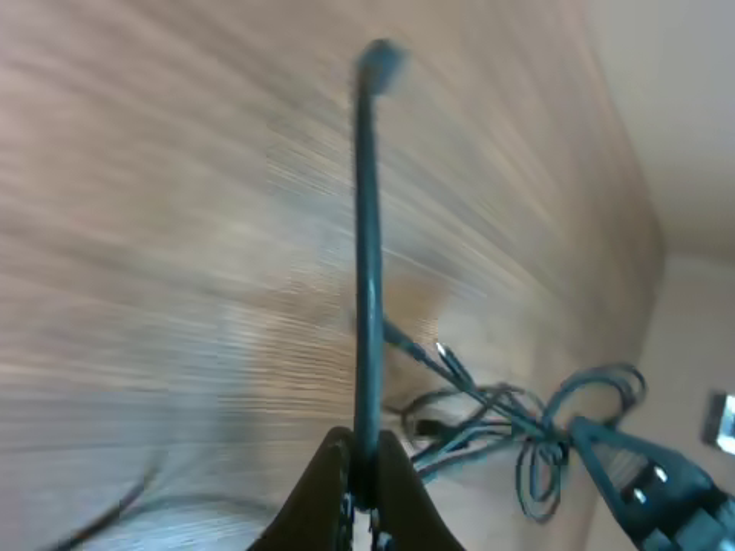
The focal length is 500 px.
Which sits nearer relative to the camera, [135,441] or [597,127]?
[135,441]

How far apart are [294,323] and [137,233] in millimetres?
96

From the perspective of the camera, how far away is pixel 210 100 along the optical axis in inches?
7.85

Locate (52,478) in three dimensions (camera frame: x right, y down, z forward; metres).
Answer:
(-0.117, 0.075, 0.182)

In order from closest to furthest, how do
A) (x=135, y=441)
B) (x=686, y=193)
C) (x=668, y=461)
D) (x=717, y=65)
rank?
1. (x=135, y=441)
2. (x=668, y=461)
3. (x=717, y=65)
4. (x=686, y=193)

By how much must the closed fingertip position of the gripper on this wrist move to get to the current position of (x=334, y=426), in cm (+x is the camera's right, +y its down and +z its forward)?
(-1.9, 5.7, 20.6)

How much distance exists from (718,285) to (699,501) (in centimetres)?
79.5

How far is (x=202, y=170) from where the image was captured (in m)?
0.203

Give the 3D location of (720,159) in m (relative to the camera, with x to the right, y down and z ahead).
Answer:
(0.441, -0.145, 0.617)

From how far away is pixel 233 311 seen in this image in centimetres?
22.8

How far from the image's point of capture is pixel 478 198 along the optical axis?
376 millimetres

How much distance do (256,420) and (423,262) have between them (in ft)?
0.497

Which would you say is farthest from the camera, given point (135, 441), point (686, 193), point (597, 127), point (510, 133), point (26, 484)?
point (686, 193)

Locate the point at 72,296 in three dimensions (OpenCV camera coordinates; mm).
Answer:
(-105, 7, 175)

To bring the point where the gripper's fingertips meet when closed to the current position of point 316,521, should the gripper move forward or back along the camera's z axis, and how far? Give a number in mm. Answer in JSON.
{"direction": "back", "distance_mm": 35}

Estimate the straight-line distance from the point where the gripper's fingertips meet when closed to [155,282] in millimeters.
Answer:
135

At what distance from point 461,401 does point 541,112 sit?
0.846ft

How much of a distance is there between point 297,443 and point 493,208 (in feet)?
0.775

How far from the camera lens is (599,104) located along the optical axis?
1.738ft

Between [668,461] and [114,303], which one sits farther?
[668,461]

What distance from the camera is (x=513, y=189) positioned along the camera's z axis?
41.7 centimetres

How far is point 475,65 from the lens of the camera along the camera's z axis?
0.338m

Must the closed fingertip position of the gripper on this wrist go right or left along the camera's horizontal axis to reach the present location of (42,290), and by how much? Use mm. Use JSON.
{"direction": "left", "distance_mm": 109}

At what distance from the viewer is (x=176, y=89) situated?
0.618ft

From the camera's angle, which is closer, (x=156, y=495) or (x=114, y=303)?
(x=114, y=303)

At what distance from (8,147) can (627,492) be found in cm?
39.8

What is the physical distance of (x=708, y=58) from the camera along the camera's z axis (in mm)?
457
